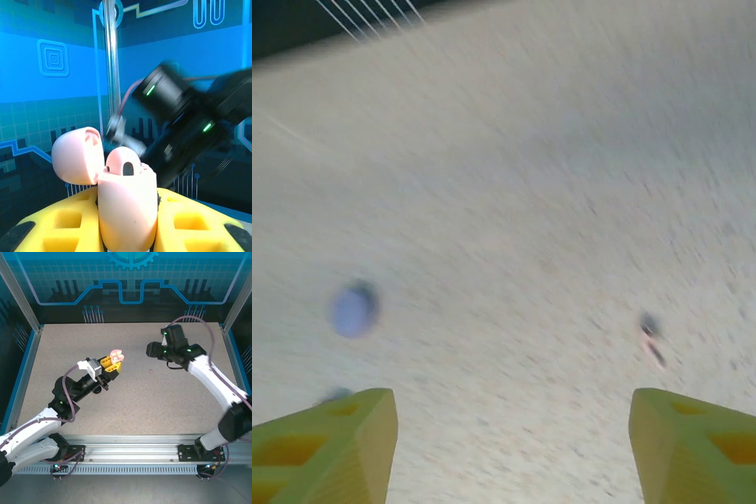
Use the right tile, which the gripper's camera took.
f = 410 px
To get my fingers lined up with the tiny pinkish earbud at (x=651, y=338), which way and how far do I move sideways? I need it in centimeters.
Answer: Right: 10.4 centimeters.
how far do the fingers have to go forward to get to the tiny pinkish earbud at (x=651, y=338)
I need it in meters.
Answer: 0.175 meters.
